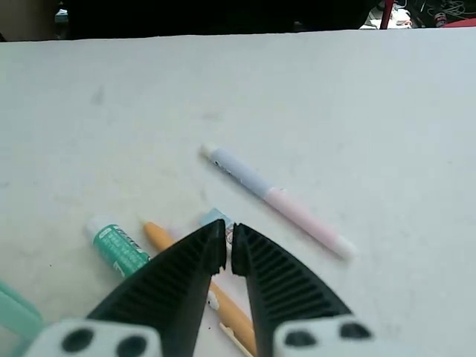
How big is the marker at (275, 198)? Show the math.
True size ≈ 13.7 cm
Endpoints: (204, 145), (353, 255)
Apparent size = √((353 − 204)² + (255 − 145)²) = 185 px
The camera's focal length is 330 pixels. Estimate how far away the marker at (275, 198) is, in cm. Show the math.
Distance from the camera = focal length × true size / apparent size = 330 × 13.7 / 185 = 24.4 cm
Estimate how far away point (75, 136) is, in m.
0.270
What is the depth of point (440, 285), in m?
0.209
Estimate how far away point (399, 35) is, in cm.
35.9
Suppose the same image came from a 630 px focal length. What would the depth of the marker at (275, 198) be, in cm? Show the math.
Distance from the camera = focal length × true size / apparent size = 630 × 13.7 / 185 = 46.7 cm
